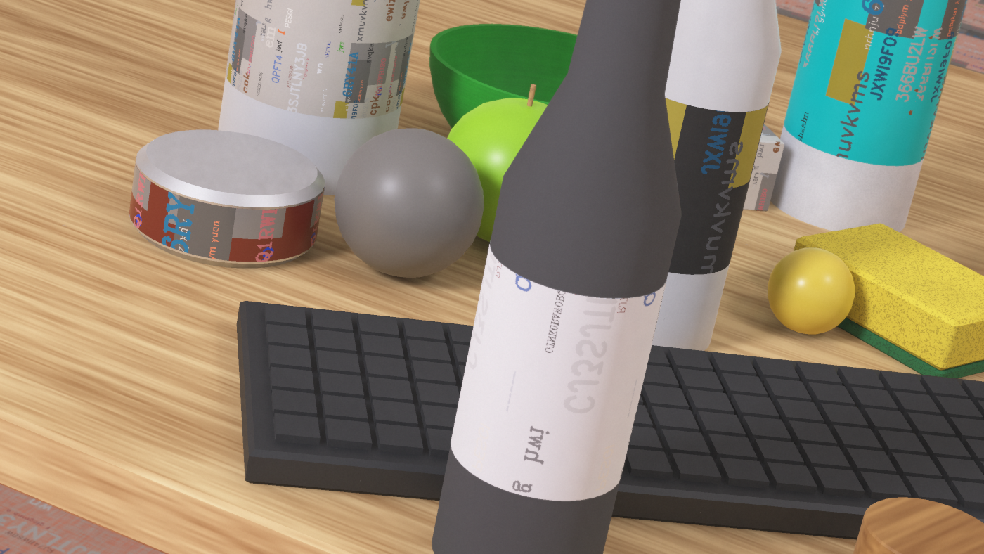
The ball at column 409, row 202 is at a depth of 92.7 cm.
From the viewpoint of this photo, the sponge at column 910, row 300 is 97.2 cm away.
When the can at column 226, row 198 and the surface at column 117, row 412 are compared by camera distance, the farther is the can at column 226, row 198.
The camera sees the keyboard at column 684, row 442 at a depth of 82.7 cm.
